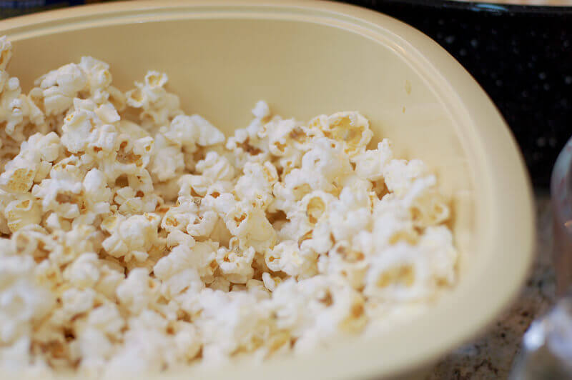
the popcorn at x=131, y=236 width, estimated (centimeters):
2.7
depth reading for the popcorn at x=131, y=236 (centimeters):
41.8
